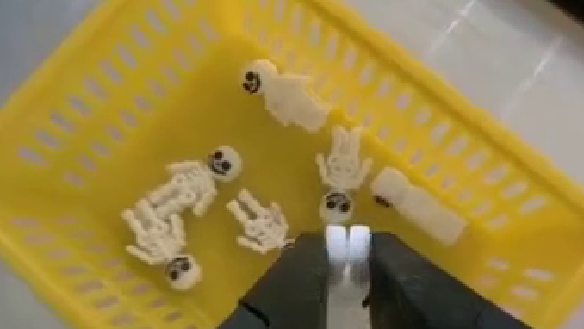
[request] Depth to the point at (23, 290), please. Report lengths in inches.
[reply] 8.0 inches.
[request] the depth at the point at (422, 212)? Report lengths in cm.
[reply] 19.4 centimeters.
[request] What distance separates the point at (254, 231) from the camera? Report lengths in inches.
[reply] 7.6 inches.
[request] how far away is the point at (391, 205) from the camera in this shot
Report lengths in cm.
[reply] 19.8 centimeters.
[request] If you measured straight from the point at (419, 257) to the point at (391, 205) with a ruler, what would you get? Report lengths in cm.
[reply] 10.5 centimeters.
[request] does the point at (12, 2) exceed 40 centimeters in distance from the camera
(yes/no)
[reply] No.
